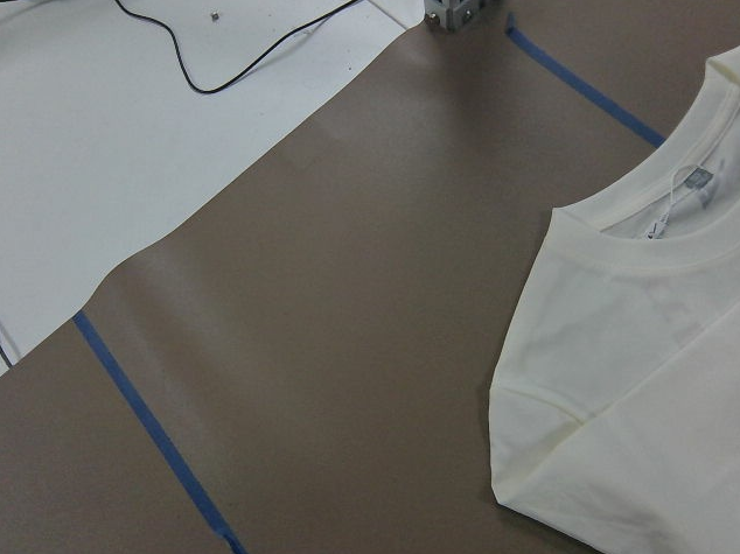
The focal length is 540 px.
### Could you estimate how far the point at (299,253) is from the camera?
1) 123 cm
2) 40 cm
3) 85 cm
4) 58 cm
2)

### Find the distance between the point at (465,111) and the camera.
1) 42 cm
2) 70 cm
1)

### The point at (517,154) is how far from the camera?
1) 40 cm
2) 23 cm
1)

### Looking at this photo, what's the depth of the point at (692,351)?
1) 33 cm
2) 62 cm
1)

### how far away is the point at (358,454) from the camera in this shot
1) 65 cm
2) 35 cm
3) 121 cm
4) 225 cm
2)

